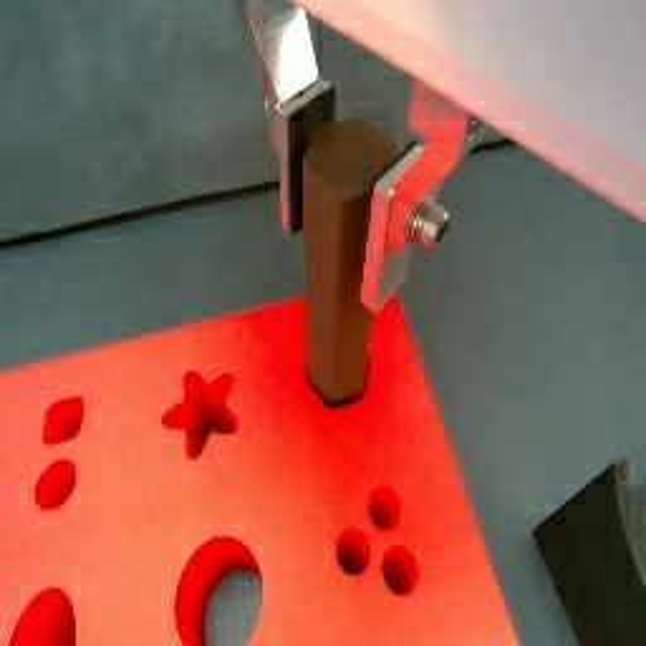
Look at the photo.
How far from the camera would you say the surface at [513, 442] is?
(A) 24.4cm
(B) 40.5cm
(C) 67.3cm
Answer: (A) 24.4cm
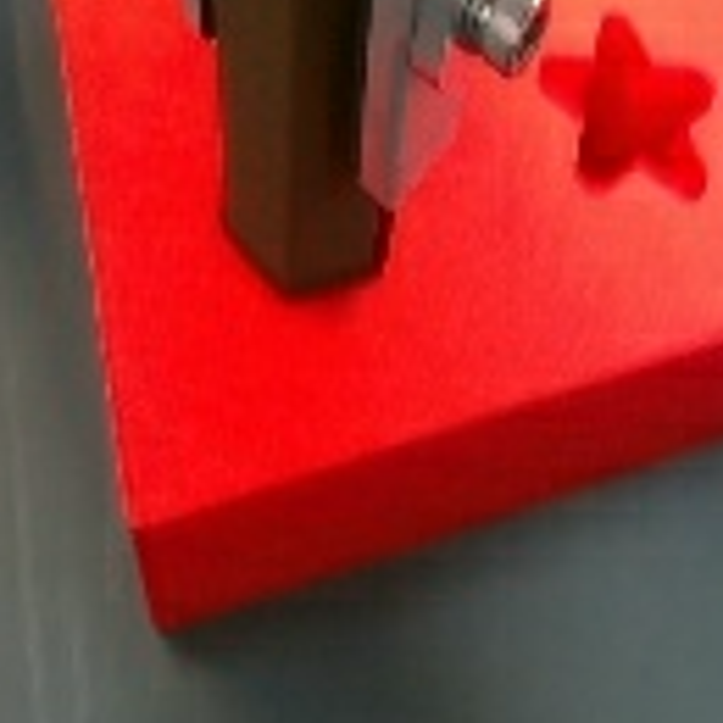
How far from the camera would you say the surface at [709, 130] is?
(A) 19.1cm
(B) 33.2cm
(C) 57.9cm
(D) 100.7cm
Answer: (A) 19.1cm
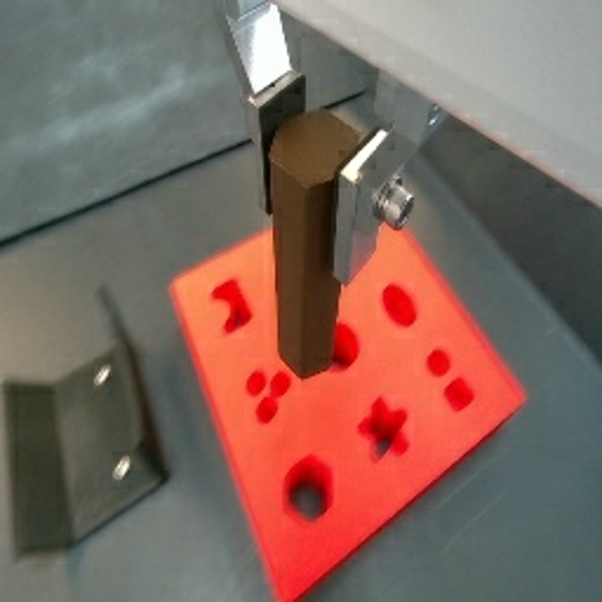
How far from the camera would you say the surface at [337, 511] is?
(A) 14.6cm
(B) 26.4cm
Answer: (B) 26.4cm
